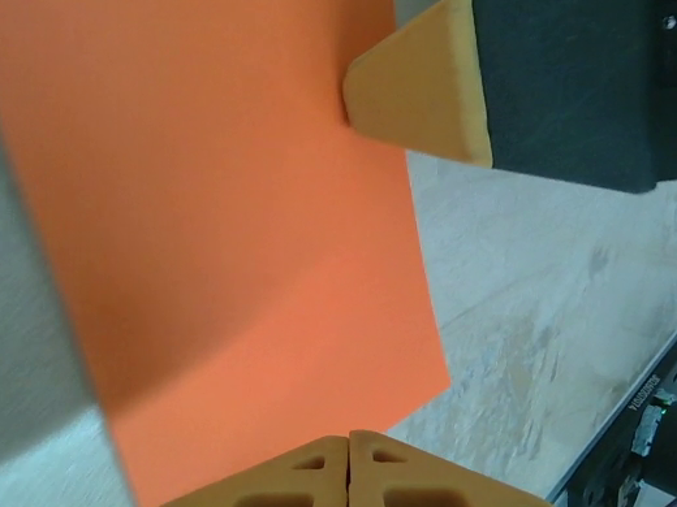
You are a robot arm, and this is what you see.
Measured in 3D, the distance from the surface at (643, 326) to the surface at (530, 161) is 29.2 cm.
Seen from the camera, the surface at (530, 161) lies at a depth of 10.5 cm.
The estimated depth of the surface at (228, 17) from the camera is 10.6 cm.
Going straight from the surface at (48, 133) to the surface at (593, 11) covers 10.1 cm.
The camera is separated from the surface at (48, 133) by 8.8 cm.
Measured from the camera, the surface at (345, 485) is 7.0 cm away.
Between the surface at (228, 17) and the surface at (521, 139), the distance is 6.5 cm.
